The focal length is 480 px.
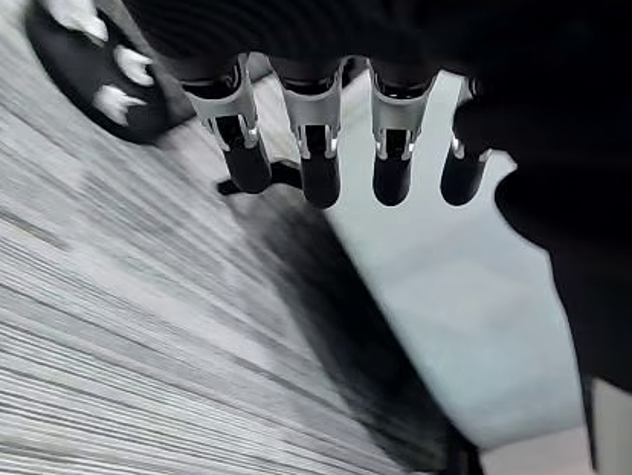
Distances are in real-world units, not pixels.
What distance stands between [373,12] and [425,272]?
53.1 centimetres

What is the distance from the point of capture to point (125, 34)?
59.0cm

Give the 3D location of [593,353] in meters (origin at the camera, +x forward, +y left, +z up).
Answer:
(0.068, -0.042, -0.017)

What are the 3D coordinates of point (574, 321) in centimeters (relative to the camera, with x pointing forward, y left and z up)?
(7.0, -3.9, -1.3)

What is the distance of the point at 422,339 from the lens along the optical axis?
0.609m

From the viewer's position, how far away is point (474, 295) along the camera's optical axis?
573mm

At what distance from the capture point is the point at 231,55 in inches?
3.54

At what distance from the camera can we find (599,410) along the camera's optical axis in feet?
0.240

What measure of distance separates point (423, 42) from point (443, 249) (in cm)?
52.0

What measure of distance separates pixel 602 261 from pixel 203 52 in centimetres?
7.3

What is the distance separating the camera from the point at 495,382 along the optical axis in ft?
1.991

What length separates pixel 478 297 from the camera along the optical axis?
22.52 inches

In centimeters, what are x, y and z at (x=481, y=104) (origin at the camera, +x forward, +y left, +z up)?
(6.7, -2.3, 1.8)

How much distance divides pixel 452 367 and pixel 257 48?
596 mm

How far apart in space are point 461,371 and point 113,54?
0.560 m

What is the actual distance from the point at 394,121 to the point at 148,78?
511 mm

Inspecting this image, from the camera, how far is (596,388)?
0.071 metres

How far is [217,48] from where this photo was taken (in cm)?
8.8
